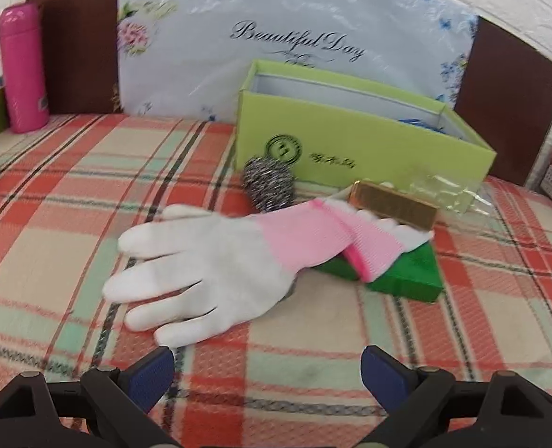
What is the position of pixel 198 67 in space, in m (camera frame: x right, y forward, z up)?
(-0.103, 0.439, 0.216)

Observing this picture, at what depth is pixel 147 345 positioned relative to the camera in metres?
0.195

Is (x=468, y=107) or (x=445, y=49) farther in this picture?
(x=468, y=107)

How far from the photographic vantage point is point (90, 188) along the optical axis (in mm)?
307

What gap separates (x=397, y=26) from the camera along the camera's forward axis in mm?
399

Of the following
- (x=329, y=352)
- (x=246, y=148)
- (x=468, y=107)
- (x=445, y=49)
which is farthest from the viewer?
(x=468, y=107)

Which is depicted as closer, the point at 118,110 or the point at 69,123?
the point at 69,123

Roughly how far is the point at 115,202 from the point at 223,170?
11.6 cm

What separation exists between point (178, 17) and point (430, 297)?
43.5cm

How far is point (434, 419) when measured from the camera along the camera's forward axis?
0.070 metres

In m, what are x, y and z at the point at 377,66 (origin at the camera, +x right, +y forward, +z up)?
(0.138, 0.435, 0.219)

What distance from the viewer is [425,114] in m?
0.461

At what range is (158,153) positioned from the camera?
0.374 m

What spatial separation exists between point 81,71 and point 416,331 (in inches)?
20.97

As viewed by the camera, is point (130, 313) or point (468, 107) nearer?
point (130, 313)

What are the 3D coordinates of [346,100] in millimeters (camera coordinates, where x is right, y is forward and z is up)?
(97, 457, 172)

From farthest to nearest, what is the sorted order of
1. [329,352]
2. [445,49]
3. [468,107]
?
[468,107]
[445,49]
[329,352]

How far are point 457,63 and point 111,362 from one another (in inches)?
21.14

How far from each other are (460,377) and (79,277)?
0.932ft

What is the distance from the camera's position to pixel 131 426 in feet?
0.204

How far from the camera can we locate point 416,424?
0.064 meters

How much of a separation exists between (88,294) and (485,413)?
236mm

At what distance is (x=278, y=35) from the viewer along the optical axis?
16.28 inches
